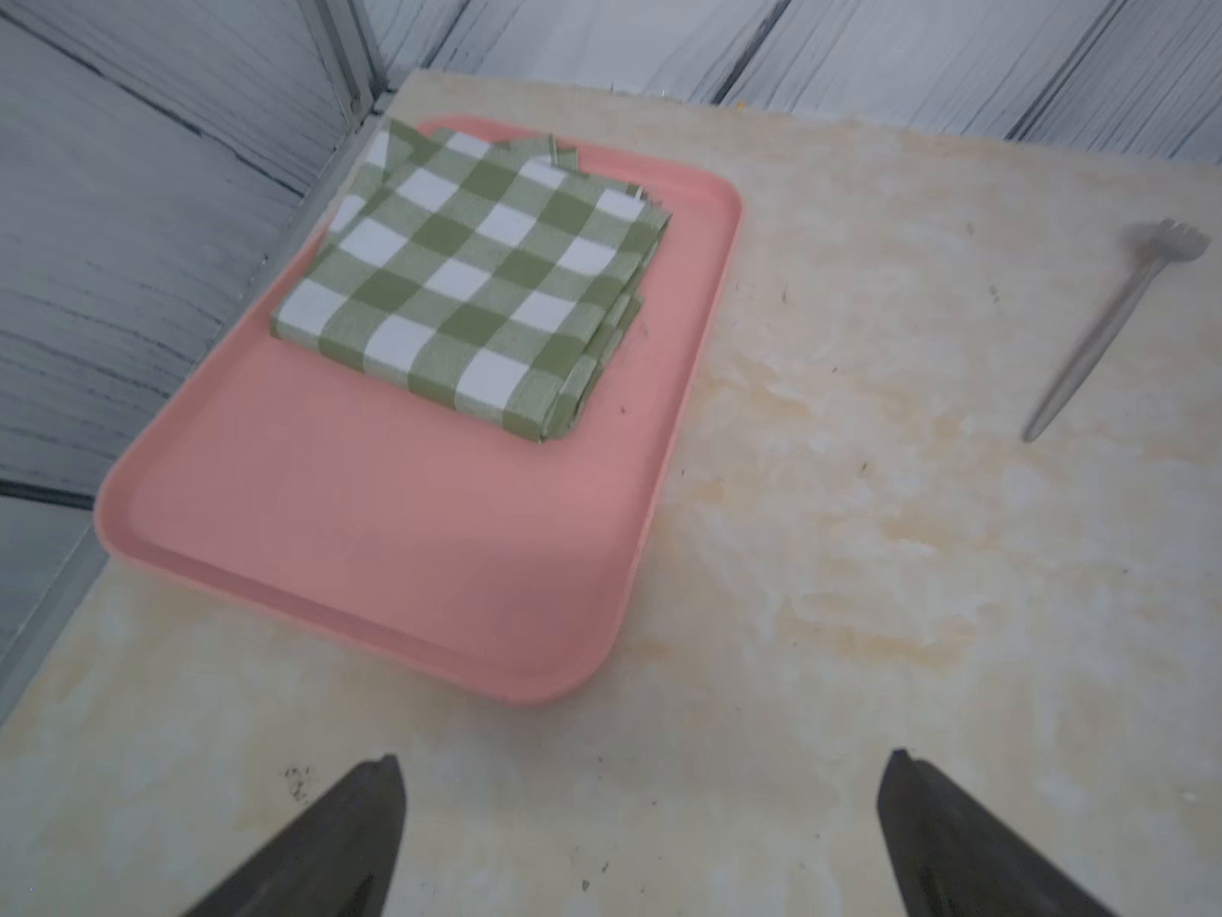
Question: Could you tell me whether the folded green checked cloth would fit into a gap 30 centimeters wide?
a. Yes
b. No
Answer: a

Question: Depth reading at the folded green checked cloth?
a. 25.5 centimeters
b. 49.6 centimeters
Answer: a

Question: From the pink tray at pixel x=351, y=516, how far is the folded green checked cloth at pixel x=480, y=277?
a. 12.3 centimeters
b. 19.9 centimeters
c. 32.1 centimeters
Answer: a

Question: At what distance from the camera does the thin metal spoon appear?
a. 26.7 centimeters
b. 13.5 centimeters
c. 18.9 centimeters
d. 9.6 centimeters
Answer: a

